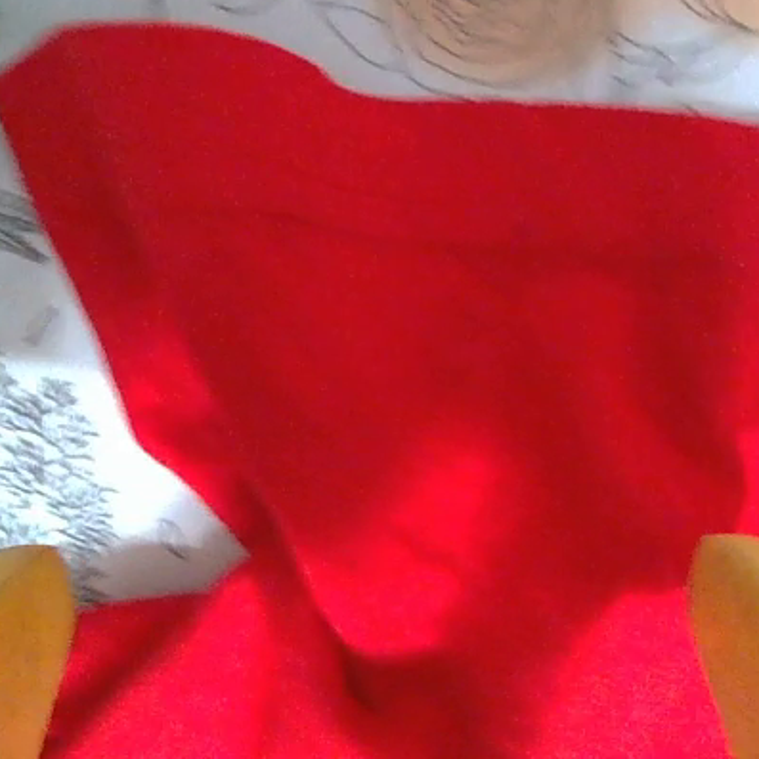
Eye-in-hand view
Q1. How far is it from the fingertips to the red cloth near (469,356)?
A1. 3.6 centimetres.

